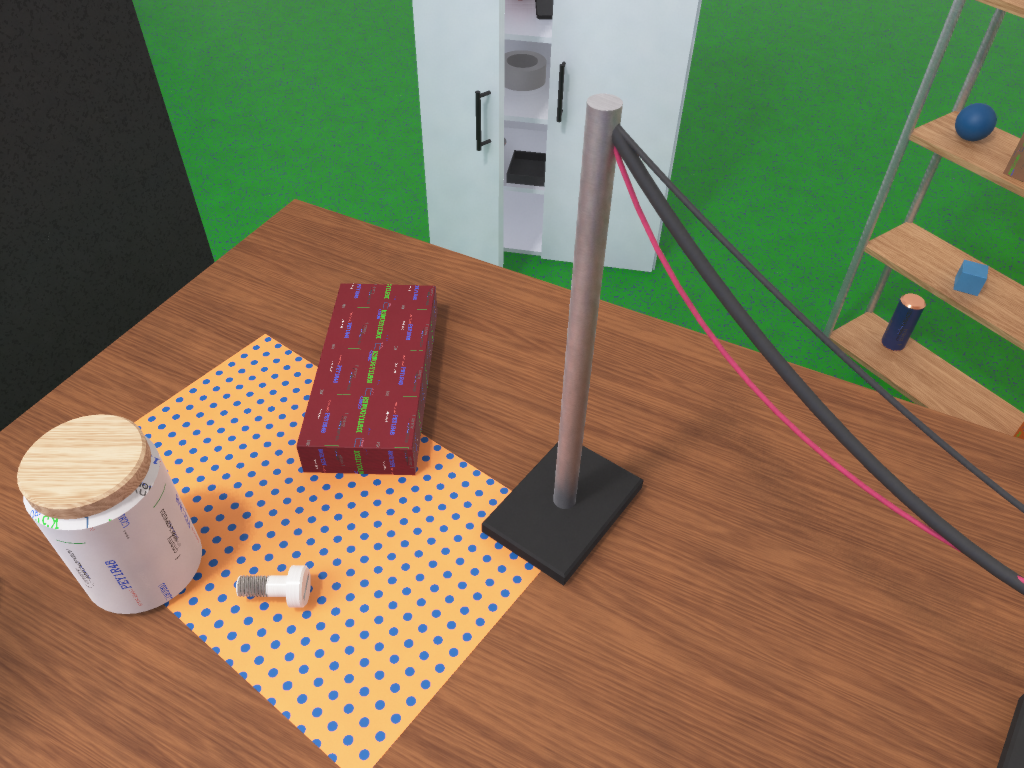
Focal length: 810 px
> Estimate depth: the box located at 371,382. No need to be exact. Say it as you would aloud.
seven hundred thirteen millimetres
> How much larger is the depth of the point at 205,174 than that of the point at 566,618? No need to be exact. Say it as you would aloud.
one thousand seven hundred sixty-three millimetres
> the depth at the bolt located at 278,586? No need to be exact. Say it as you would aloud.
five hundred eighty-eight millimetres
